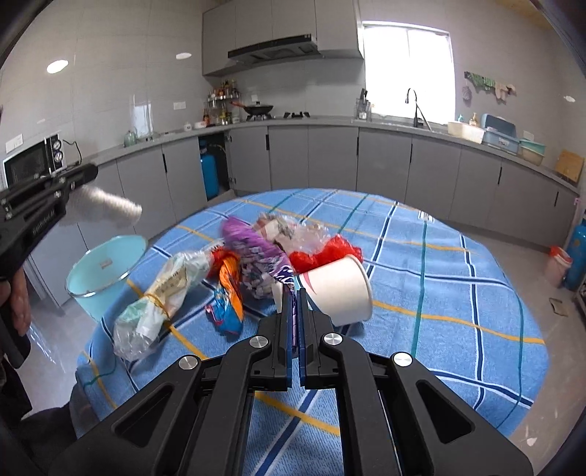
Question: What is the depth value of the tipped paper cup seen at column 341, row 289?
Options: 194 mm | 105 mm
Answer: 194 mm

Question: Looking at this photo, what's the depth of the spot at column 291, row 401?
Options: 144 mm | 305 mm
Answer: 144 mm

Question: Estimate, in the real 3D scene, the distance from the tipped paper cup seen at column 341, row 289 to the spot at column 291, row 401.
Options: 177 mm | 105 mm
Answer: 105 mm

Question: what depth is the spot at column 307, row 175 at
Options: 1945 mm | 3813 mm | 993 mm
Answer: 1945 mm

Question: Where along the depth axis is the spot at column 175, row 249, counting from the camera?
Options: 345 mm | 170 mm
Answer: 345 mm

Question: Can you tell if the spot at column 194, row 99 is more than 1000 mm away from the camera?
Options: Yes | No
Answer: Yes

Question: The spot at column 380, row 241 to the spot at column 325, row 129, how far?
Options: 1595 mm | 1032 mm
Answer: 1595 mm

